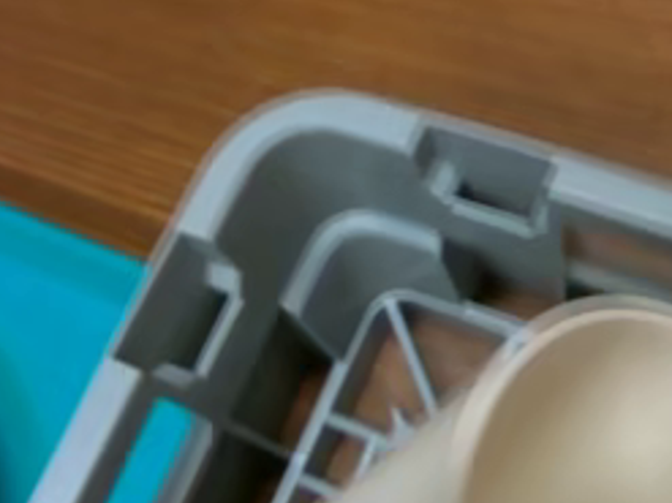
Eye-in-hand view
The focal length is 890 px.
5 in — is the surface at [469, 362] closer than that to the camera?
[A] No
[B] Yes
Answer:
A
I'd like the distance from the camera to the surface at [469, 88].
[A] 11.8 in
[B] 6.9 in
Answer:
A
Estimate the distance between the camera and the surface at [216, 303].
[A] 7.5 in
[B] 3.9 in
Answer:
A
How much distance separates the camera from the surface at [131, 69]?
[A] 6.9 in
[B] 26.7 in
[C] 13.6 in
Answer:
C
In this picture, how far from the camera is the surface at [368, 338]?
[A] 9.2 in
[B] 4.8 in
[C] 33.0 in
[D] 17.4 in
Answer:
A
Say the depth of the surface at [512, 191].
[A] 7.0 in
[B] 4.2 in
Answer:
A
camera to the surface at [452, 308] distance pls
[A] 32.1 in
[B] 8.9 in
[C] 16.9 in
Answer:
B
